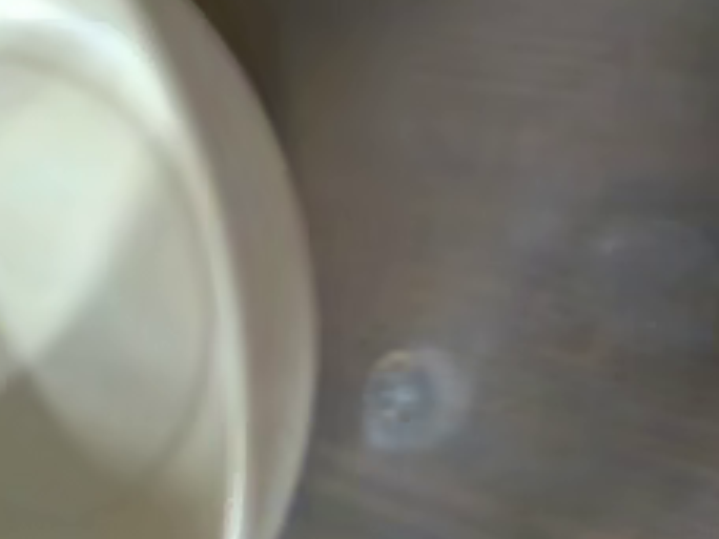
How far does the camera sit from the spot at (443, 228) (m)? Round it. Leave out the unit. 0.17
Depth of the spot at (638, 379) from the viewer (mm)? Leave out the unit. 168
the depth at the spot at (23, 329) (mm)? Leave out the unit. 197
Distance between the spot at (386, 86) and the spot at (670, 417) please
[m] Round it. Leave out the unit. 0.07
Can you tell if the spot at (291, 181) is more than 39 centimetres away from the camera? No
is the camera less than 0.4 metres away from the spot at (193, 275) Yes
